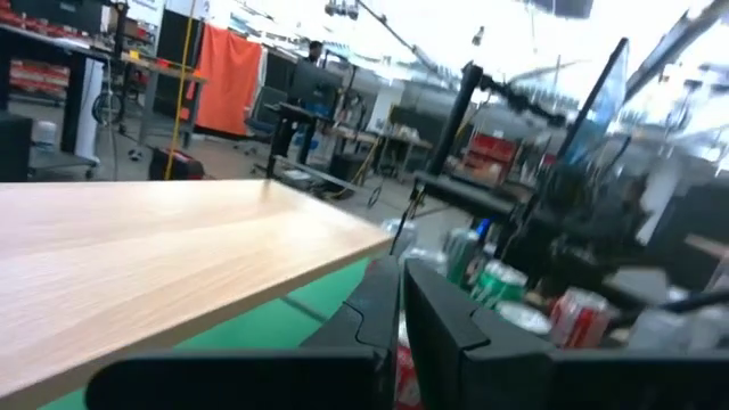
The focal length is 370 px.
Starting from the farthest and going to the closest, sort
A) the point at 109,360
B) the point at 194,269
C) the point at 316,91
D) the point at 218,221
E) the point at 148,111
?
the point at 316,91 → the point at 148,111 → the point at 218,221 → the point at 194,269 → the point at 109,360

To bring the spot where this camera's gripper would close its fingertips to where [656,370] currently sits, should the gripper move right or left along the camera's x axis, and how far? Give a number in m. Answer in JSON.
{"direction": "right", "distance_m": 0.017}

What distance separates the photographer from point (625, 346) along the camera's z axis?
0.56 metres

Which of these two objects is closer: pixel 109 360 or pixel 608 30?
pixel 109 360

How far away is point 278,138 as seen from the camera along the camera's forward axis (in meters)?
4.54

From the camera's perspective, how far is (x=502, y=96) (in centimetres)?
123.3

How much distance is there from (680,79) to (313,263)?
4797mm

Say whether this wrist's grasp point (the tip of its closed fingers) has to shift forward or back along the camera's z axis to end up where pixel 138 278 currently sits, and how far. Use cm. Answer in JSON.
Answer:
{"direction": "forward", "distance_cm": 8.5}

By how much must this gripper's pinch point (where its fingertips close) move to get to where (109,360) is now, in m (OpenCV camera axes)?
(-0.111, 0.040, 0.033)

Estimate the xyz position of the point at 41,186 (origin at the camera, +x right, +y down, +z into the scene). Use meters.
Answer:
(-0.237, -0.016, 0.265)

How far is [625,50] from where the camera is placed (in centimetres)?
108.0

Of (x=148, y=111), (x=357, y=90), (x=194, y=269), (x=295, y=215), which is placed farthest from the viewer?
(x=357, y=90)

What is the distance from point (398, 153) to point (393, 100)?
0.71m

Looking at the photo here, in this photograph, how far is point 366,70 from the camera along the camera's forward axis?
4.96 m

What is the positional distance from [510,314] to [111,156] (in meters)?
3.79

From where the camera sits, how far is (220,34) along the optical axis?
478.2 cm

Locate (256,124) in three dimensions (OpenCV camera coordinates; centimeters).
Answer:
(-156.8, -118.4, 521.1)

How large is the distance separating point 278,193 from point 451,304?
0.40 m

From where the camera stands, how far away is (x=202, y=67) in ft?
15.49

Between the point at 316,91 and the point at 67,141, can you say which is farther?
the point at 316,91

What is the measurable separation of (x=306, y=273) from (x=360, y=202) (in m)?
4.57

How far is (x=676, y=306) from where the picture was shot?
24.03 inches

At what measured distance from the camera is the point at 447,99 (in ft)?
15.56

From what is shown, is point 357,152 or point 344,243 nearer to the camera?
point 344,243

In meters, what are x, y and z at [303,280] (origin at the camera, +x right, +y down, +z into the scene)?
(-0.046, 0.052, 0.265)

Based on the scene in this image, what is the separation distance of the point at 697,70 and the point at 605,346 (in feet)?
14.34

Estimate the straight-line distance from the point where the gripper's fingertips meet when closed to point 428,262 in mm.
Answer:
361
